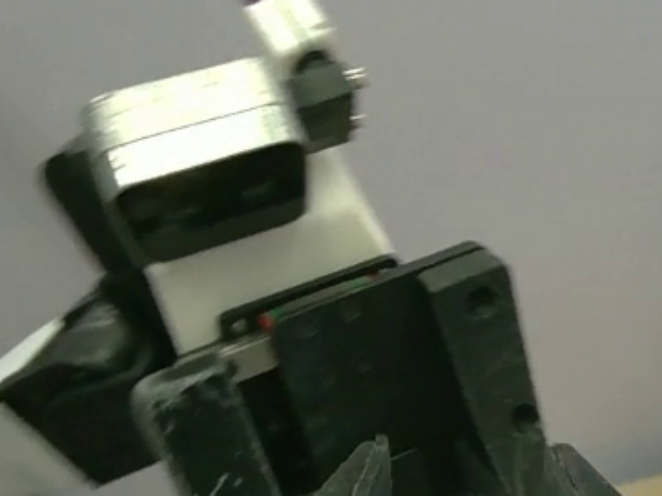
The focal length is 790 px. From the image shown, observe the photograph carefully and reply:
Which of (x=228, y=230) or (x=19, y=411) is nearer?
(x=228, y=230)

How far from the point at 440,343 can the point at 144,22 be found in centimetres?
45.7

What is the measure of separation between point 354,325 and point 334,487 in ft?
0.33

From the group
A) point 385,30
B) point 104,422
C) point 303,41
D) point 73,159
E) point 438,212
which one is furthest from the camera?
point 438,212

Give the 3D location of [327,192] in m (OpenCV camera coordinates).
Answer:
(0.000, -0.015, 0.216)

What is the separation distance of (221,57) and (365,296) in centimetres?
42.8

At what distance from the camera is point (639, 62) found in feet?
1.94

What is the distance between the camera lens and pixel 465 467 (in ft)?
0.69

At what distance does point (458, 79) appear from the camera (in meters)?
0.60

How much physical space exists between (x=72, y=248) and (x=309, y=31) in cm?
51.4

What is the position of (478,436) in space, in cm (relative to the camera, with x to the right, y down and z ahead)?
(3.8, 4.9, 20.0)

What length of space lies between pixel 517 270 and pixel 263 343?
502mm

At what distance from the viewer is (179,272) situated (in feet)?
0.69

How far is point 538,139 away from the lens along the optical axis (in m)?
0.62

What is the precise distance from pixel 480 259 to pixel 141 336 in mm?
143

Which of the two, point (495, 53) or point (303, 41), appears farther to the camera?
point (495, 53)

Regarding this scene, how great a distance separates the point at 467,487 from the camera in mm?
211

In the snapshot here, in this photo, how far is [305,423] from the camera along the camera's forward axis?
8.33 inches

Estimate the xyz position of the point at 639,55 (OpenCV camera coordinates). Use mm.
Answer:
(239, -151, 587)

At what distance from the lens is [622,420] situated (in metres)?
0.75

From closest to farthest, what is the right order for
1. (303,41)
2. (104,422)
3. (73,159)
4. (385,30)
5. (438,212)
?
(303,41) → (73,159) → (104,422) → (385,30) → (438,212)

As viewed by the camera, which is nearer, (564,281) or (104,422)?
(104,422)

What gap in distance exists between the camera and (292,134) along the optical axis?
0.18m
